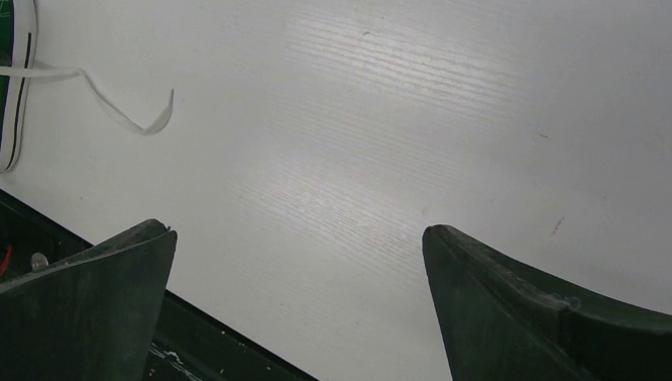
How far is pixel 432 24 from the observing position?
339 mm

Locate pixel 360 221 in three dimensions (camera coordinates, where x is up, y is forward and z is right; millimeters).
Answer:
(-26, 376, 20)

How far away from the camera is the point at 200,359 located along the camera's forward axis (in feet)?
1.465

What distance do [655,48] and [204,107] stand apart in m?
0.358

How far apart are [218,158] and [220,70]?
0.275ft

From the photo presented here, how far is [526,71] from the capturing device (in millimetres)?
323

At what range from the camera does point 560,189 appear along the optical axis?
32.5 cm

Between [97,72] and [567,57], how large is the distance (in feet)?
1.465

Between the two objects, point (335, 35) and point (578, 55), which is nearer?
point (578, 55)

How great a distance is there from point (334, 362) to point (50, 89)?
17.12 inches

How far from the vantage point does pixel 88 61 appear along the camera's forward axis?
1.487 ft

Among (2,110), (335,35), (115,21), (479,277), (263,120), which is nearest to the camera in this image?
(479,277)

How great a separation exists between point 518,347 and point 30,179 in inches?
23.00

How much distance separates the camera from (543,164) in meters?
0.327

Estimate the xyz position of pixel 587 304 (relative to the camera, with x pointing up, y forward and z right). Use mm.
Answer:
(-21, 82, 45)

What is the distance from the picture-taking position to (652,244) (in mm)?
312

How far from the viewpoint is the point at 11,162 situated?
1.646 feet

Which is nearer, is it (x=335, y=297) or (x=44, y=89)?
(x=335, y=297)

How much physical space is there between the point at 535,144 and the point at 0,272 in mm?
615

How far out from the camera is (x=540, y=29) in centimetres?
31.7

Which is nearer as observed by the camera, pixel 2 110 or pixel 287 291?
pixel 287 291

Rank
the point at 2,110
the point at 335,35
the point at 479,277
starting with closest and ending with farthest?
the point at 479,277, the point at 335,35, the point at 2,110

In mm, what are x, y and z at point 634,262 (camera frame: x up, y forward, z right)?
(-49, 317, 206)
